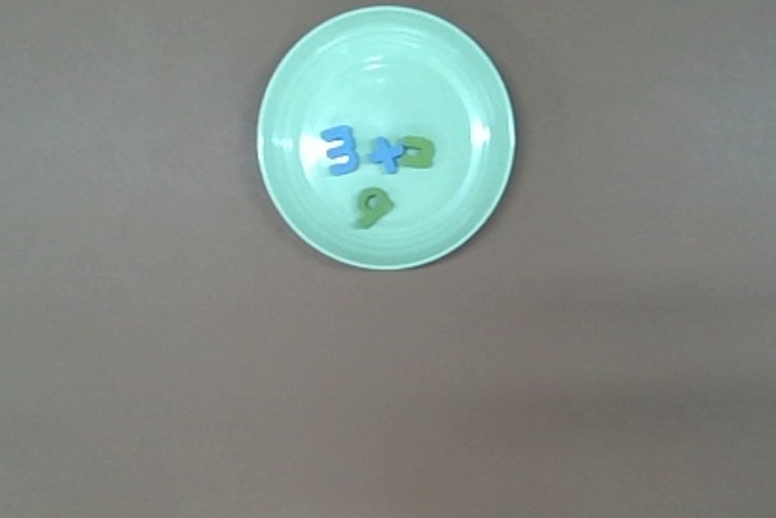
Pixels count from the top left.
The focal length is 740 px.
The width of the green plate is 8 inches.
